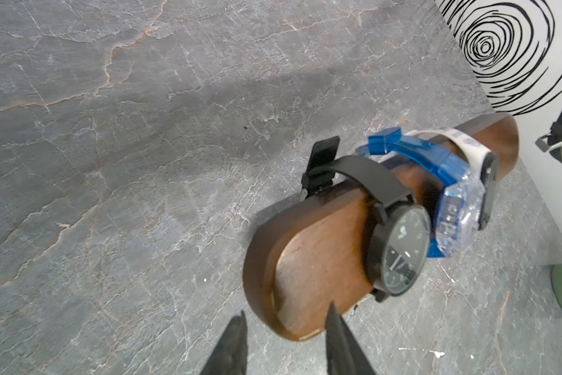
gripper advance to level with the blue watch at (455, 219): 5 cm
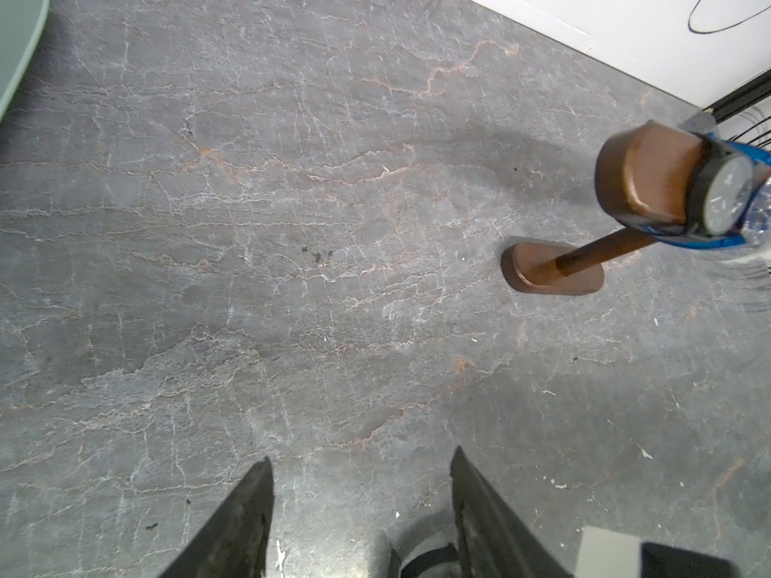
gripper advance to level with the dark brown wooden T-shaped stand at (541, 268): 23 cm
